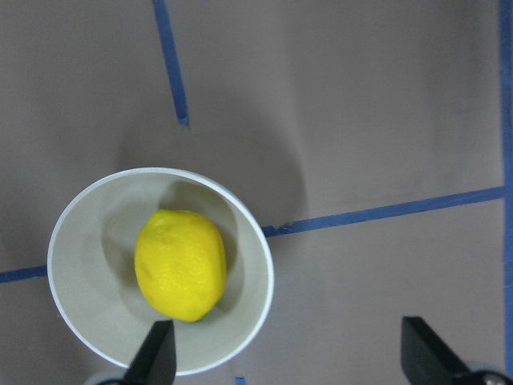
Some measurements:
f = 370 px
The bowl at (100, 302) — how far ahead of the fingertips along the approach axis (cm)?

I'd say 11.7 centimeters.

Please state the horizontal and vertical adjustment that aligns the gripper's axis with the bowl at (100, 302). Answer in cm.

Move the gripper 13.1 centimeters left and 3.9 centimeters down.

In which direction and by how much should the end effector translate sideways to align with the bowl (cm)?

Approximately 13.1 centimeters left.

